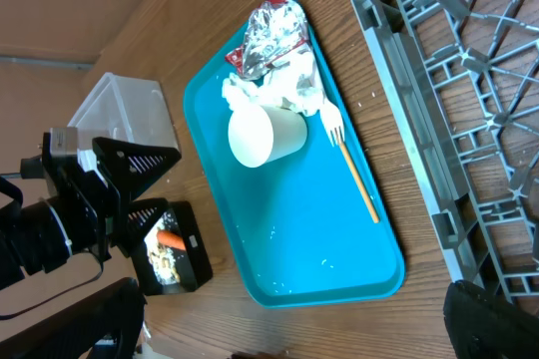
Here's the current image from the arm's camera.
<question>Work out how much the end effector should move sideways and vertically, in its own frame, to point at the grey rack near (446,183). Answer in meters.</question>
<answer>Move the gripper 0.130 m right and 0.048 m down.</answer>
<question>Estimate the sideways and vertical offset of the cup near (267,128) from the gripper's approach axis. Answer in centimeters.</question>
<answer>Aligning the claw with the cup near (267,128) in the end effector's frame takes 3.2 cm left and 3.0 cm down.</answer>
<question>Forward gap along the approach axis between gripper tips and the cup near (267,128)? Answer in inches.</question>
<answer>11.3 in ahead.</answer>
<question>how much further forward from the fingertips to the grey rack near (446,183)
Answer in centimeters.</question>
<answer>17.9 cm forward.</answer>
